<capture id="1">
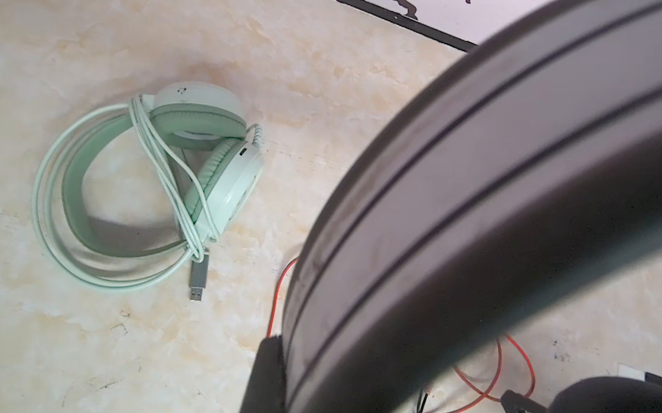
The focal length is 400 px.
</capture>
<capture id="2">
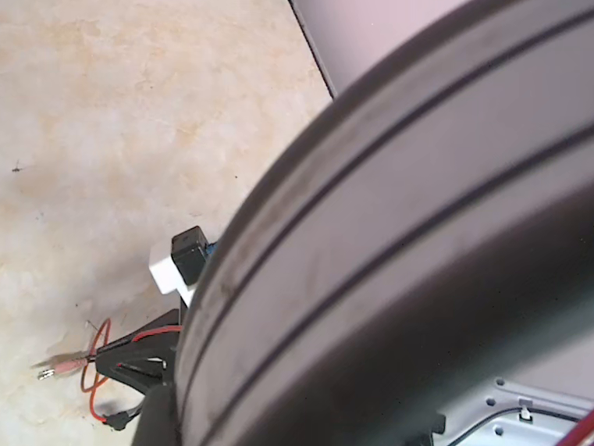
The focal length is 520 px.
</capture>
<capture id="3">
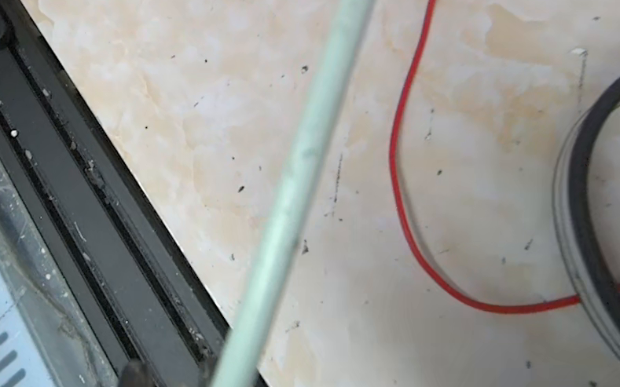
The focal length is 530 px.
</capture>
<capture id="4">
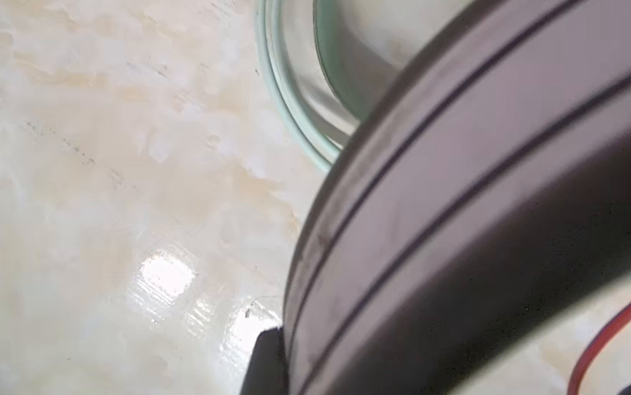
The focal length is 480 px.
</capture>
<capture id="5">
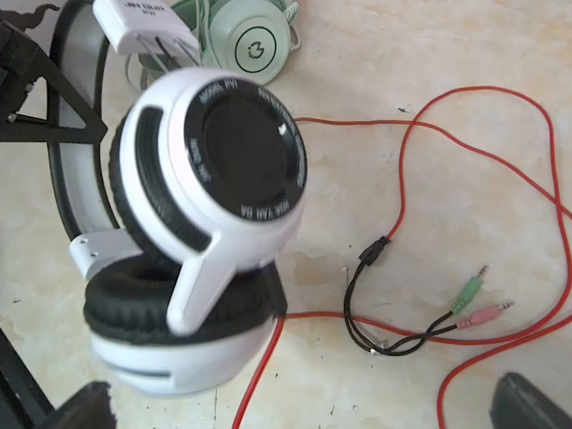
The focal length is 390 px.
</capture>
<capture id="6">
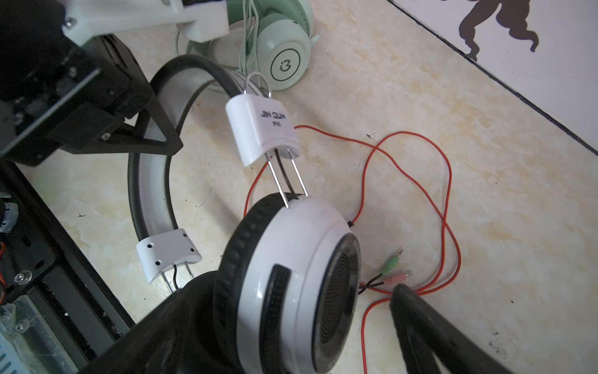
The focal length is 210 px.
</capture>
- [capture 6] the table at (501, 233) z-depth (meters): 0.333
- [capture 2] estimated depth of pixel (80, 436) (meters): 0.523
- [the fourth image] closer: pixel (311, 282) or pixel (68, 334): pixel (311, 282)
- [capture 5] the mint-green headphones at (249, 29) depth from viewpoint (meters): 0.413
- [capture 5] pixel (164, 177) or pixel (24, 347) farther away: pixel (24, 347)
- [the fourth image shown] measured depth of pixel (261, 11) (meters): 0.254
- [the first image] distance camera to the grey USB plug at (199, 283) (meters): 0.428
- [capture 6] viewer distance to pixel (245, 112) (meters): 0.106
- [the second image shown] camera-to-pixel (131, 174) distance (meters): 0.643
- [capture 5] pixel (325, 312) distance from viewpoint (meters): 0.344
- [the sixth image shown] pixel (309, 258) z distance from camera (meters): 0.091
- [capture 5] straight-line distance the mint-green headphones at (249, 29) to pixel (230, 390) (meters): 0.331
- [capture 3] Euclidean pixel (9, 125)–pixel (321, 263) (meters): 0.211
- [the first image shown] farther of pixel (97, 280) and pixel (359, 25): pixel (359, 25)
